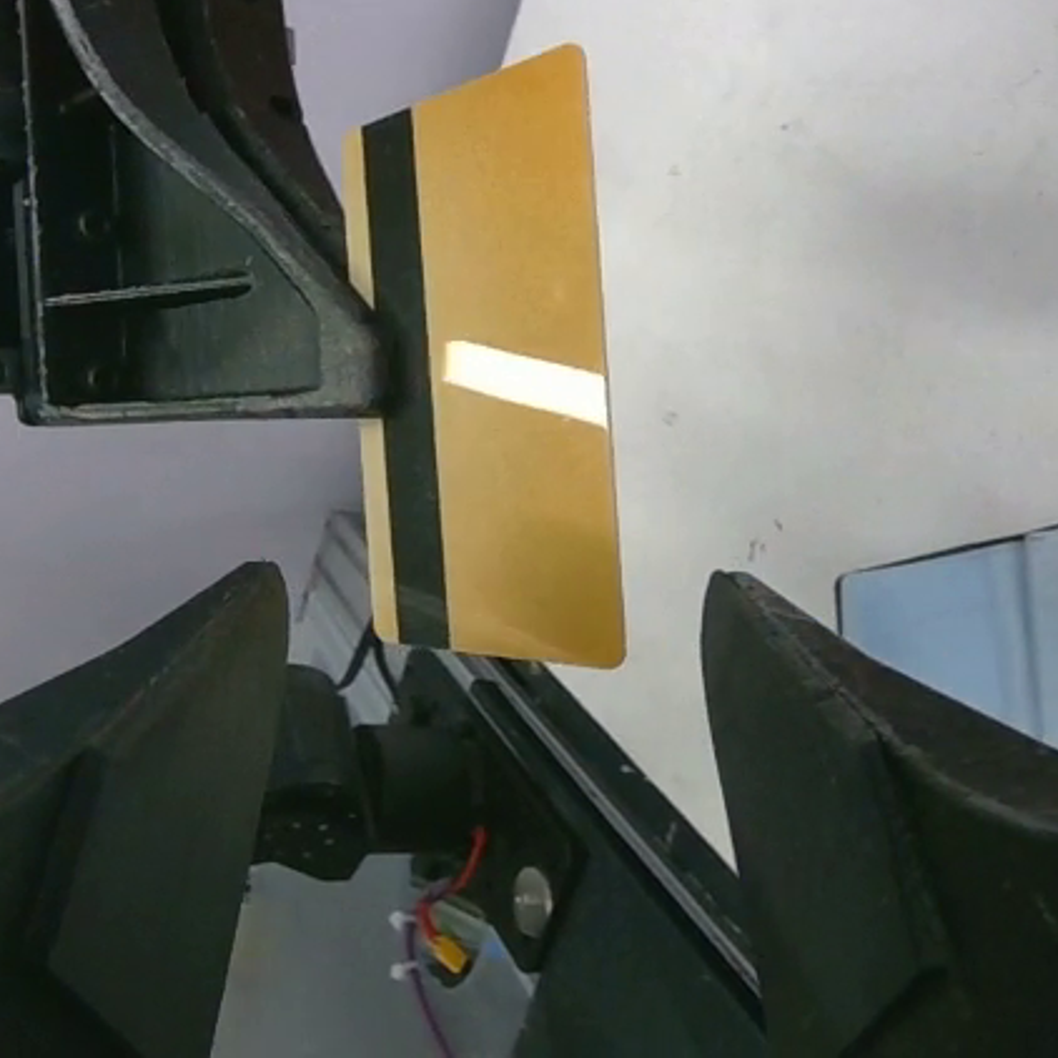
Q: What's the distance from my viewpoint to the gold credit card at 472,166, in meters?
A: 0.161 meters
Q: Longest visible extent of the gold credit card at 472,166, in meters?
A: 0.084 meters
